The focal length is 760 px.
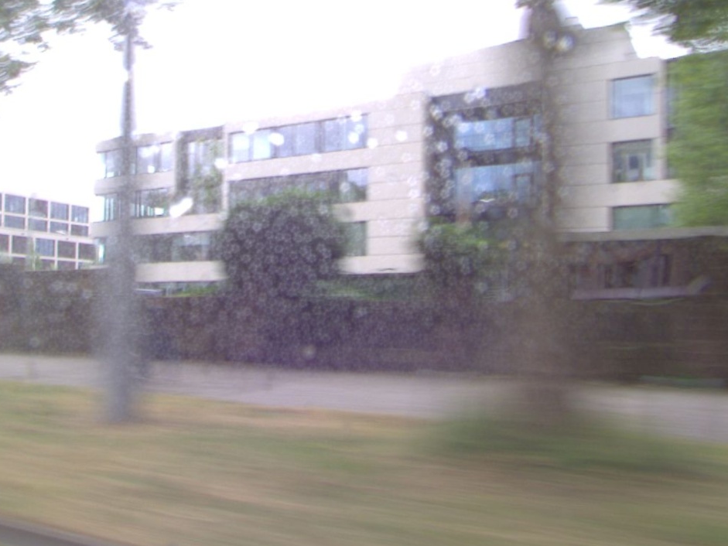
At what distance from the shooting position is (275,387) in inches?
524

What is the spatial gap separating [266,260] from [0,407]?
8.51 meters

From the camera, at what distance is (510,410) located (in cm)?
638

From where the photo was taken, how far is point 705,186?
83.2ft

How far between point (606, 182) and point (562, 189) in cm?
4378

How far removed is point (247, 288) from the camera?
18.0m

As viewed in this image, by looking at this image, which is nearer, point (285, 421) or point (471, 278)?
point (285, 421)

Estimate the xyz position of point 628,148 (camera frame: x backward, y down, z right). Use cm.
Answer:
(-4901, -736, 1612)

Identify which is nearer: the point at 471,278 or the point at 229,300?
the point at 471,278

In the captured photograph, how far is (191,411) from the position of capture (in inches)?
399

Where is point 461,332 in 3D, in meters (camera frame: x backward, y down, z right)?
(-15.68, 1.17, 1.92)

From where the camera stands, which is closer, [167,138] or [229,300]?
[229,300]

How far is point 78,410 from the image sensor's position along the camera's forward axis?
31.9ft

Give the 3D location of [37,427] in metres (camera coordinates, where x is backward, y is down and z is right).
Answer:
(-8.06, 1.65, -3.62)

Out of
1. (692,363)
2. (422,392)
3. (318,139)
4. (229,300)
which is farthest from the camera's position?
(318,139)

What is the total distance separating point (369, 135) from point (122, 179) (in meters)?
47.3

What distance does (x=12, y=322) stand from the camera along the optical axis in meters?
21.9

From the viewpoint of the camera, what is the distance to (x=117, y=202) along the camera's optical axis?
28.6 ft

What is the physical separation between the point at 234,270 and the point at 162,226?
47433 millimetres

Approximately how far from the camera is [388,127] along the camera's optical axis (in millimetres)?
54485

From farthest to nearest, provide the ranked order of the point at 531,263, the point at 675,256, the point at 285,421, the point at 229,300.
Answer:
the point at 229,300 > the point at 675,256 > the point at 285,421 > the point at 531,263

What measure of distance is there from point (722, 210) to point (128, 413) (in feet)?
71.2

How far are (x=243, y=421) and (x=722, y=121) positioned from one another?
20.3 meters
